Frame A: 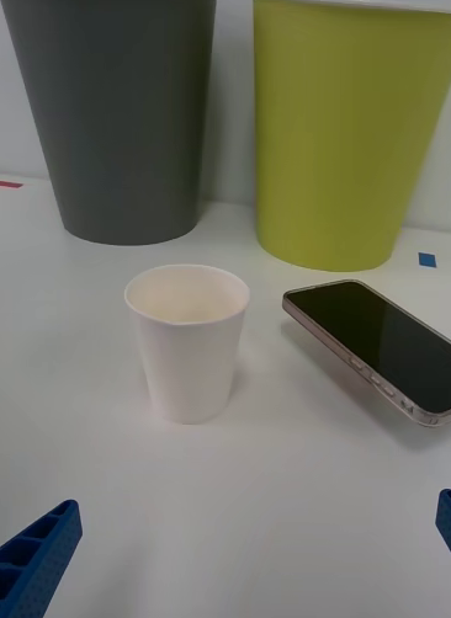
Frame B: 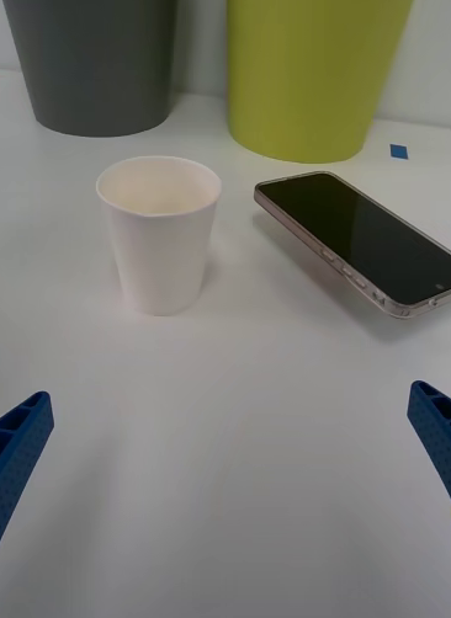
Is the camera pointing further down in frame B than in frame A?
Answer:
Yes.
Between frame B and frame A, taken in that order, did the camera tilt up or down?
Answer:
Up.
